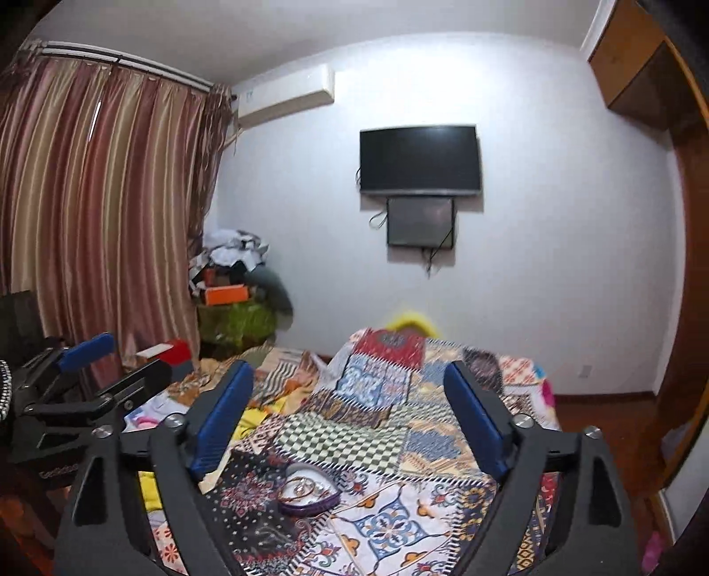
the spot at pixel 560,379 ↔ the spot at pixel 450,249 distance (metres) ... 1.2
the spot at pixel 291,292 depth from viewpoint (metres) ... 2.0
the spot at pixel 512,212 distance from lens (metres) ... 1.3
